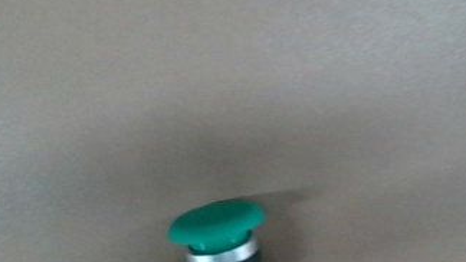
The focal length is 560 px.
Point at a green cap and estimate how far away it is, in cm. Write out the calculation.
Position in the image: (212, 229)
Endpoints: (169, 237), (263, 218)
Span in pixels = sqrt((263 - 169)^2 + (237 - 218)^2) = 96 px
Real span: about 3.9 cm
Depth = focal length * real span / span in pixels = 560 * 3.9 / 96 = 22.8 cm
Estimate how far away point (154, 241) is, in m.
0.248
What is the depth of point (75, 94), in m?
0.240
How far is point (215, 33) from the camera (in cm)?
23.5
